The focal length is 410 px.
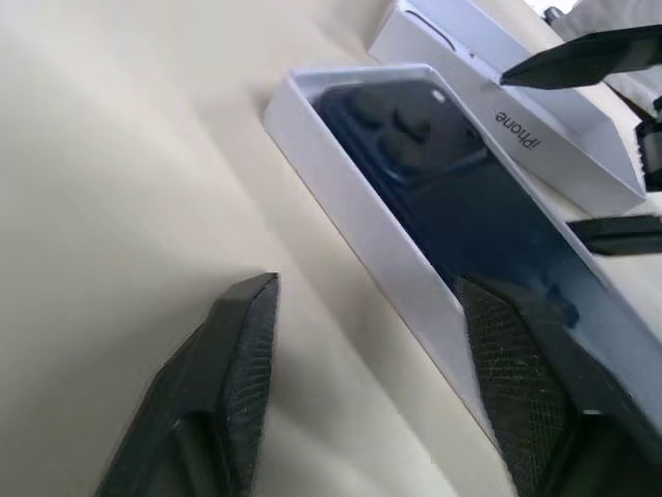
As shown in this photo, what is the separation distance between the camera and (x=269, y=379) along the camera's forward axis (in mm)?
94

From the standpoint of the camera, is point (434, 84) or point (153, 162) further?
point (434, 84)

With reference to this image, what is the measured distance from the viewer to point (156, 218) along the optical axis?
0.334 ft

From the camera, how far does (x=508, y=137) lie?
235mm

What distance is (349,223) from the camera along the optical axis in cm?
12.6

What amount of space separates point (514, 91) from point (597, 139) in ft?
0.251

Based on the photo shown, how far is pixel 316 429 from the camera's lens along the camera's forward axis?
9.4cm

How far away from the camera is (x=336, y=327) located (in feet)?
0.365

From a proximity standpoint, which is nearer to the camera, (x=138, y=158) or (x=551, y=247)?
(x=138, y=158)

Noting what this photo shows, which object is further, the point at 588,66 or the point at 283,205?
the point at 588,66

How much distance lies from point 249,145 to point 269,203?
23 millimetres

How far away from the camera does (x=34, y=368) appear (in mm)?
75

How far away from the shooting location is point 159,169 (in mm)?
111

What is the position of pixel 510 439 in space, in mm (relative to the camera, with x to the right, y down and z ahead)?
(33, 35, 74)

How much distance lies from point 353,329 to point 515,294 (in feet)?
0.154

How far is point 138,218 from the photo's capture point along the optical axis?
99 mm

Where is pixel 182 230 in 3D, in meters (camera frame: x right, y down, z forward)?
(-0.038, -0.005, 0.104)

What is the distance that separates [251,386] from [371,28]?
0.749ft

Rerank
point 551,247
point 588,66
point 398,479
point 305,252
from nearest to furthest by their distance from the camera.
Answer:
point 398,479 < point 305,252 < point 551,247 < point 588,66

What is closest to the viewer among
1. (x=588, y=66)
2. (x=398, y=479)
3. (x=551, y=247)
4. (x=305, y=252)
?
(x=398, y=479)

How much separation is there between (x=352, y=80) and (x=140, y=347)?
10.8 centimetres

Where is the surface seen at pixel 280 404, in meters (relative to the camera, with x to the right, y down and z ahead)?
(-0.011, 0.035, 0.091)

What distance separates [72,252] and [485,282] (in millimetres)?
93
